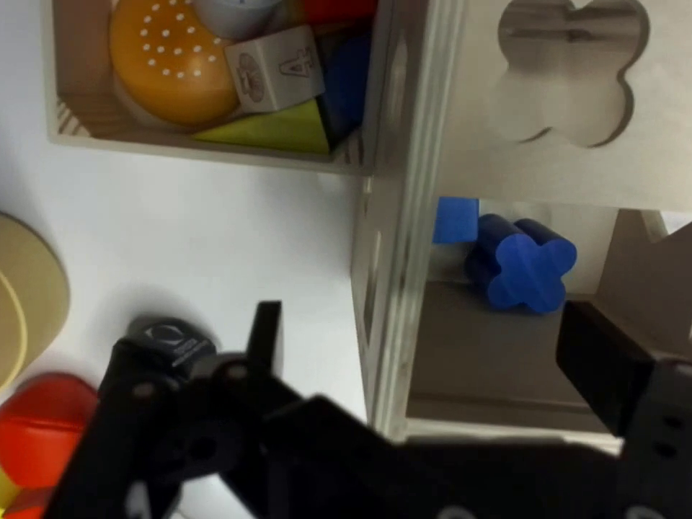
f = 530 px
Point (x=10, y=38) is further than point (x=651, y=129) by how much in centimeters? About 9.9 cm.
Point (x=665, y=347) or point (x=637, y=68), which one's closer? Point (x=637, y=68).
Tell me: point (x=214, y=60) or point (x=36, y=423), which is nearer the camera? Point (x=214, y=60).
Looking at this photo, what's the depth of point (x=139, y=235) in centimeters? About 27.8 cm.
Kindly provide the distance between point (x=10, y=38) and point (x=36, y=423). I need it in centimeters. About 19.2 cm.
